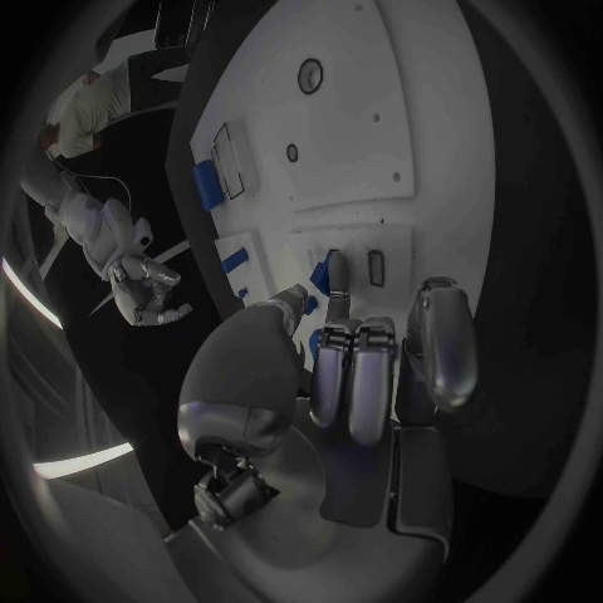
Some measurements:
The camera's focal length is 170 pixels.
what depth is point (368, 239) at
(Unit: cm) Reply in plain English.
It's roughly 11.3 cm from the lens.
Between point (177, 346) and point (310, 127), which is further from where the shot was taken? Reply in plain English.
Point (177, 346) is further away.
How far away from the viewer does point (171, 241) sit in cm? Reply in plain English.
Close to 99.1 cm.
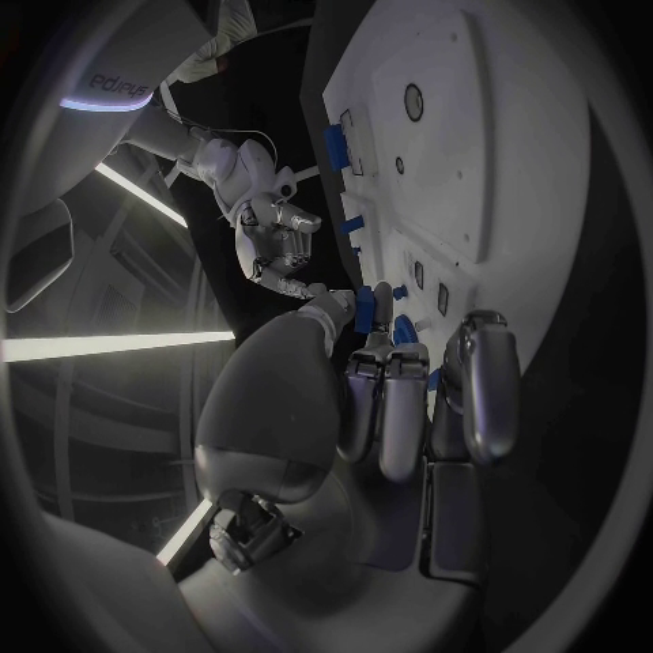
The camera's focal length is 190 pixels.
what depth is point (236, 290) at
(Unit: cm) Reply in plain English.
It's roughly 135.6 cm from the lens.
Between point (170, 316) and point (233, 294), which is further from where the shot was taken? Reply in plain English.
Point (170, 316) is further away.
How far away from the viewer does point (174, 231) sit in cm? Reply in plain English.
Close to 190.8 cm.
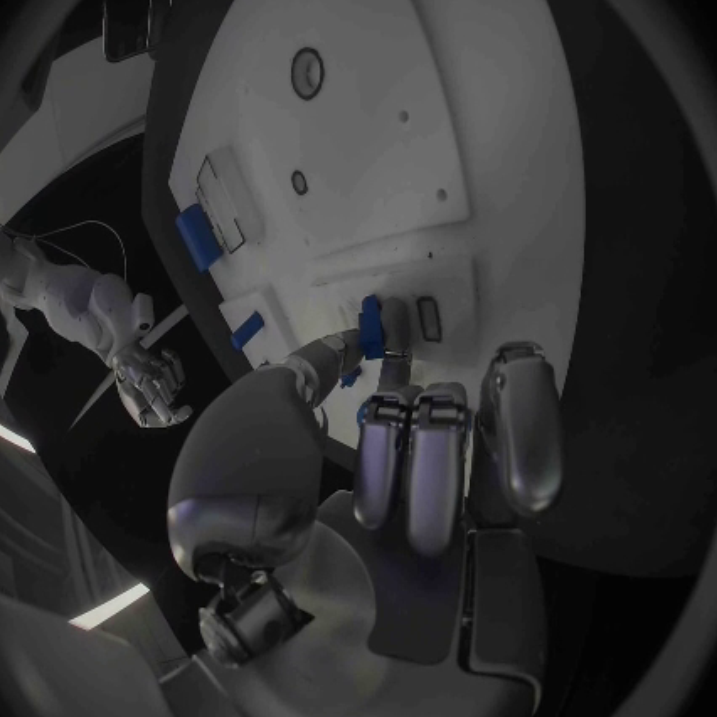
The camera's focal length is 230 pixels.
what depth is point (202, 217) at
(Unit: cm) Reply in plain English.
It's roughly 19.8 cm from the lens.
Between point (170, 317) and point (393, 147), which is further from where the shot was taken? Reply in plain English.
Point (170, 317) is further away.
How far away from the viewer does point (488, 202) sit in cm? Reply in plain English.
Close to 8.1 cm.
